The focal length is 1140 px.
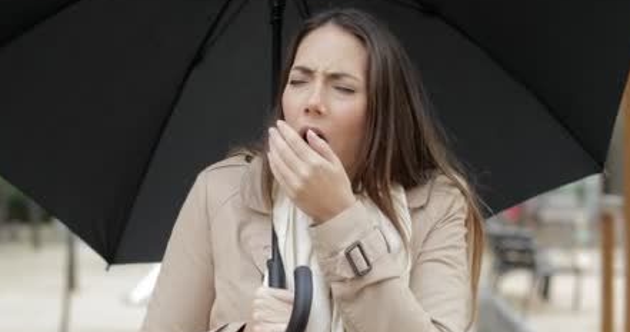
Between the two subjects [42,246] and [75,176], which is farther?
[42,246]

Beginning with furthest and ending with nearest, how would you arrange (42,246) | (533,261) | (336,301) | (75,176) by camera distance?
1. (42,246)
2. (533,261)
3. (75,176)
4. (336,301)

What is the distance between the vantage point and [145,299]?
4752mm

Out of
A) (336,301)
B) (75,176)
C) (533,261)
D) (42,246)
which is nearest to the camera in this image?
(336,301)

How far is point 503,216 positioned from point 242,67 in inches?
945

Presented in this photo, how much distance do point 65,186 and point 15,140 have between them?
14 centimetres

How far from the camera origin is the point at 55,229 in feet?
96.5

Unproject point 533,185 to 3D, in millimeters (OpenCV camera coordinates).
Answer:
(482, 42, 2514)

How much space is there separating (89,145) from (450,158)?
867mm

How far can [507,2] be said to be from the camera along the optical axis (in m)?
2.33

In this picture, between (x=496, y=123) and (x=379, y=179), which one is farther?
(x=496, y=123)

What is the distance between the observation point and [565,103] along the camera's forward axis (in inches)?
96.5

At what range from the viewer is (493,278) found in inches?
634

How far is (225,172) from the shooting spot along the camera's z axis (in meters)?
1.83

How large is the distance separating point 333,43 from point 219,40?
86cm

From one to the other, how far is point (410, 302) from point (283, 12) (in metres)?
1.03

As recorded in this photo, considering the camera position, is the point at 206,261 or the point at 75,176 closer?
the point at 206,261

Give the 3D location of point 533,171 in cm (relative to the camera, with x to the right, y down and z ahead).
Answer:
(48, 1, 253)

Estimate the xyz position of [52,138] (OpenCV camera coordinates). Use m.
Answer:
(-0.55, -0.06, 2.42)

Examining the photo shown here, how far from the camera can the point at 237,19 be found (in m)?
2.59

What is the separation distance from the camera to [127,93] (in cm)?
247

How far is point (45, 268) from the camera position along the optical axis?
2159 cm

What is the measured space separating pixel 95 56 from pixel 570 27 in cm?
100
